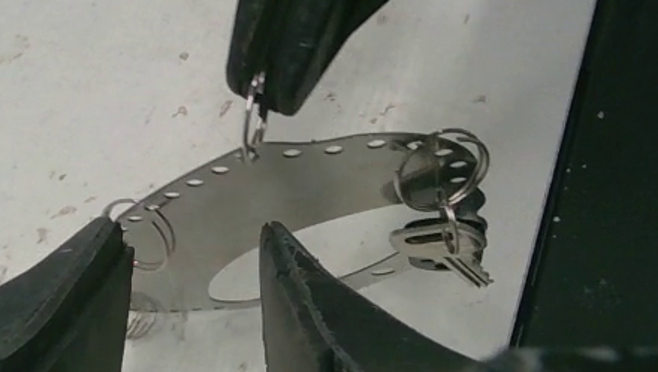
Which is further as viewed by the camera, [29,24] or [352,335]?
[29,24]

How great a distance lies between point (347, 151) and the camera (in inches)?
6.12

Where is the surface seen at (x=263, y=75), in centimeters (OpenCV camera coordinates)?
(-1.5, -2.5, 14.5)

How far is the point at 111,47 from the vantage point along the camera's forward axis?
35.8cm

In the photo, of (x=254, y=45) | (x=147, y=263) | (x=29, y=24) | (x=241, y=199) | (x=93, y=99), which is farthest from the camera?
(x=29, y=24)

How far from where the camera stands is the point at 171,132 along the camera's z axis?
32.8 cm

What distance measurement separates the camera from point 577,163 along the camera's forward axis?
1.010 ft

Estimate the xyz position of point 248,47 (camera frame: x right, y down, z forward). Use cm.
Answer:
(-1.8, -3.1, 14.0)

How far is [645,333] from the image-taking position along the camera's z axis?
273mm

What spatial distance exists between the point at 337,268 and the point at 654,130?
0.500 feet

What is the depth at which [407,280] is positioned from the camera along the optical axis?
11.32 inches

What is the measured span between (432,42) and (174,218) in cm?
21.3

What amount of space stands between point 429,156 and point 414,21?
208 millimetres

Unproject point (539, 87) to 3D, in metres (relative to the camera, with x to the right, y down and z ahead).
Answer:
(0.098, -0.047, 0.327)

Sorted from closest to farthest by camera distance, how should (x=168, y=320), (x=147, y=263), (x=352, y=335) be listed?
(x=352, y=335) → (x=147, y=263) → (x=168, y=320)

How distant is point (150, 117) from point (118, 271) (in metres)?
0.223

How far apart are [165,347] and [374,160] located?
16.4cm

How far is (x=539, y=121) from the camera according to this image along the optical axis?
1.045 feet

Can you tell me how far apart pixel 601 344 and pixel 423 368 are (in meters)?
0.225

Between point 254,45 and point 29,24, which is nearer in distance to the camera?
point 254,45

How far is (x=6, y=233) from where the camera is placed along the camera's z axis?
307mm

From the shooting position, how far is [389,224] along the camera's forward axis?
0.299m

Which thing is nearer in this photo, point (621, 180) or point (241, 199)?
point (241, 199)
